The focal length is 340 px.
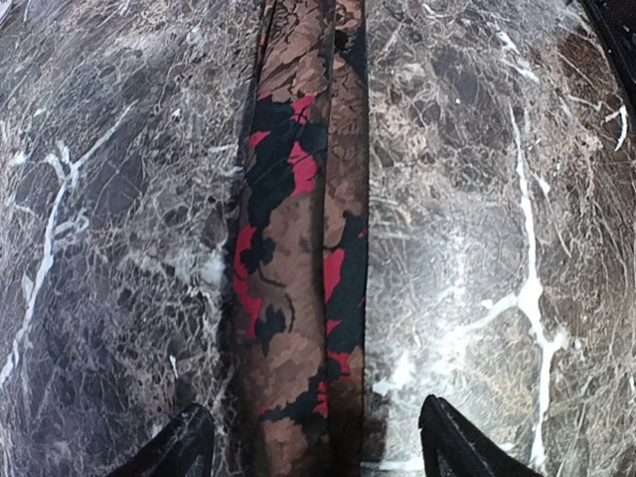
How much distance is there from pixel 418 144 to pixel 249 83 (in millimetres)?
83

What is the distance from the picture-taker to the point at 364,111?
0.143 metres

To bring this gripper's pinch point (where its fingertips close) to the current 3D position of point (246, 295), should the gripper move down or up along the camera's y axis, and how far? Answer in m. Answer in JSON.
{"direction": "up", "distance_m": 0.034}

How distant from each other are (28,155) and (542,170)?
27.0 cm

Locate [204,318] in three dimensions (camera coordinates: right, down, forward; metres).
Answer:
(-0.039, 0.029, 0.121)

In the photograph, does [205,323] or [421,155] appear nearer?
[205,323]

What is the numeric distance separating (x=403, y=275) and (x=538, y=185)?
8.7 centimetres

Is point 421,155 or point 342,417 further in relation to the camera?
point 421,155

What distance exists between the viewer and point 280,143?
13.1 centimetres

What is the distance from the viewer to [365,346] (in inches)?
4.71

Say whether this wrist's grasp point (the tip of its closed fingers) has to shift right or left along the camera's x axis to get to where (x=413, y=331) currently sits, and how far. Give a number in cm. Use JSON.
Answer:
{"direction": "right", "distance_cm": 3.7}

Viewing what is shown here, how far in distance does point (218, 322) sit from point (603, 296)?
182 millimetres

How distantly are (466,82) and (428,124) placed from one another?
1.63 inches

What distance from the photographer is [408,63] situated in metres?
0.155

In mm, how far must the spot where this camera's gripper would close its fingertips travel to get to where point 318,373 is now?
20

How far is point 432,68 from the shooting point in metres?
0.155

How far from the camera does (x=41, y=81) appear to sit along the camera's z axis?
0.151m

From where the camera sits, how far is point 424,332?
0.399 ft

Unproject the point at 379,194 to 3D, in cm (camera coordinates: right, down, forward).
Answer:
(2.8, -1.8, 13.5)

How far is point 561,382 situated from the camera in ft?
0.379

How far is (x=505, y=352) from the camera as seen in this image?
0.119 m

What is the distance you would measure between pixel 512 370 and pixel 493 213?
68mm

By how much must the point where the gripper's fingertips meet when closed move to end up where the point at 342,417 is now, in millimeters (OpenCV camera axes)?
(9, 10, 18)

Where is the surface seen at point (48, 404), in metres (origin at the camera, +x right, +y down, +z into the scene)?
(-0.115, 0.073, 0.107)

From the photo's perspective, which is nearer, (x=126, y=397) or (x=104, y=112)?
(x=126, y=397)
